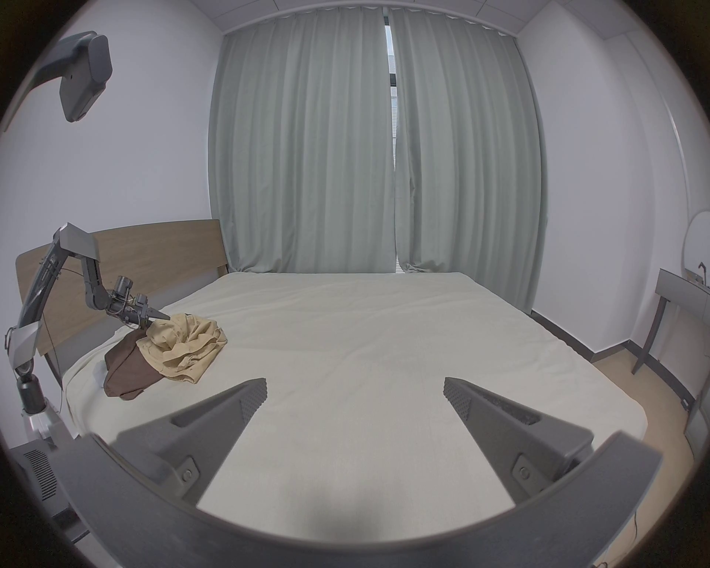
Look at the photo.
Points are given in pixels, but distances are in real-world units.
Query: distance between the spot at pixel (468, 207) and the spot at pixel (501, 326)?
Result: Straight line: 1.00m.
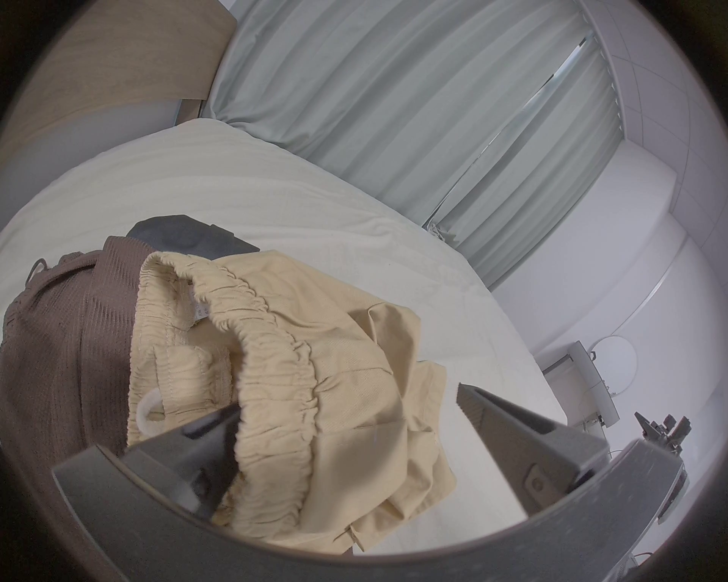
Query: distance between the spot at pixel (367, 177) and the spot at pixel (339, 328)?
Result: Straight line: 1.10m.
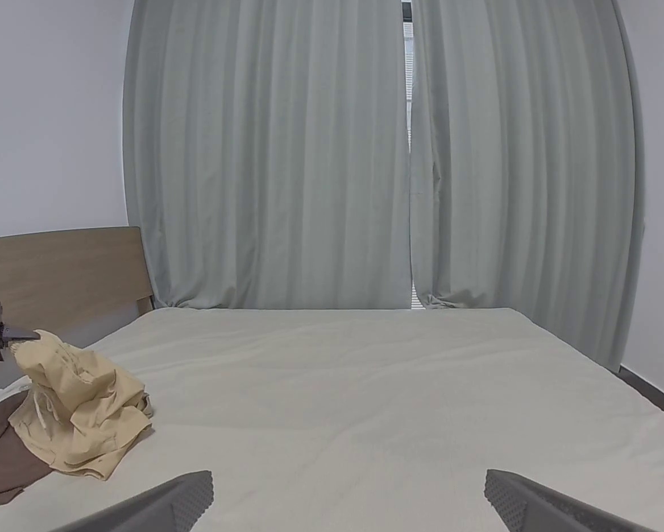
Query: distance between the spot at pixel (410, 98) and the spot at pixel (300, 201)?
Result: Straight line: 0.72m.
